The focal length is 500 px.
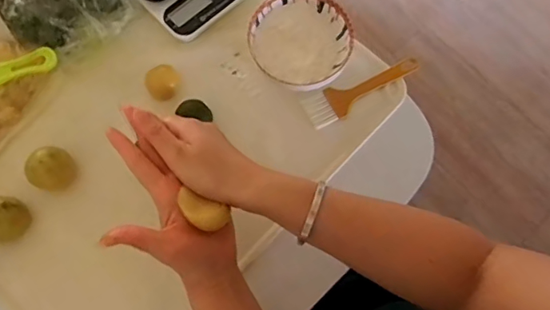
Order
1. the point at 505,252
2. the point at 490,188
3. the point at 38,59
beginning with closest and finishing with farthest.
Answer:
the point at 505,252 → the point at 38,59 → the point at 490,188

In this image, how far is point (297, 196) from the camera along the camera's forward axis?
1.404 feet

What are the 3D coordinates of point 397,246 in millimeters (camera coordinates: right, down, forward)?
(104, 78, 422)

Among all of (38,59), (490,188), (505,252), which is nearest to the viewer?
(505,252)

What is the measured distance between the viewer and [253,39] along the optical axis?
21.72 inches

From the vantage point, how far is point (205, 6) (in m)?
0.599

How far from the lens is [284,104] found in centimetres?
57.6

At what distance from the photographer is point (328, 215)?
43.4cm

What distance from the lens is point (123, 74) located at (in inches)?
22.99

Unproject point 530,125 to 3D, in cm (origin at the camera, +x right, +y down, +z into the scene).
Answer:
(72.3, -8.5, 140.4)

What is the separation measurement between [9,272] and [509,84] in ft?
4.427

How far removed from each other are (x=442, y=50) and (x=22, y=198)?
1264 millimetres

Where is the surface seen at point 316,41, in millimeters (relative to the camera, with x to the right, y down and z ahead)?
(47, -131, 572)

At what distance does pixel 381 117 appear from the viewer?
577mm

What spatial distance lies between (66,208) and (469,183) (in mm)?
1138

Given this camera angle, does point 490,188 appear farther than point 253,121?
Yes

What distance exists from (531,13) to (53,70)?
1.420 metres

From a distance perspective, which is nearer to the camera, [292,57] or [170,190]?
[170,190]

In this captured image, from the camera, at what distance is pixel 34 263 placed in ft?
1.718

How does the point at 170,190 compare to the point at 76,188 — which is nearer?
the point at 170,190

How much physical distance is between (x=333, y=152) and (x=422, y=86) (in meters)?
0.937

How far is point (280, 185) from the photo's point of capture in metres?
0.427

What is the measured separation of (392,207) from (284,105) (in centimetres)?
20.0
